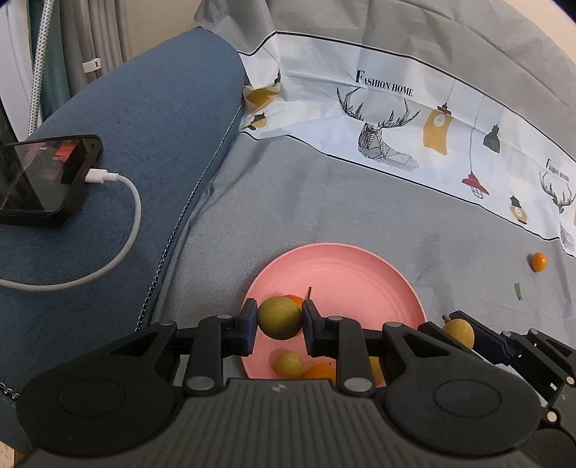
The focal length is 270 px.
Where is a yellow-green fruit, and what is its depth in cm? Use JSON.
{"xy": [279, 314], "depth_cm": 12.9}
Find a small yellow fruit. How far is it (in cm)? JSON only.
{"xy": [459, 329], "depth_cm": 13.8}
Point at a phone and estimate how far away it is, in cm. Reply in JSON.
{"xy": [61, 163], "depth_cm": 13.2}
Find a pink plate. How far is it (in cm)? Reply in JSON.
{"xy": [352, 283], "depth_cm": 29.3}
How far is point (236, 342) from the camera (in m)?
0.10
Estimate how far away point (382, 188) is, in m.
0.41
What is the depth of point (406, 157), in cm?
46.2
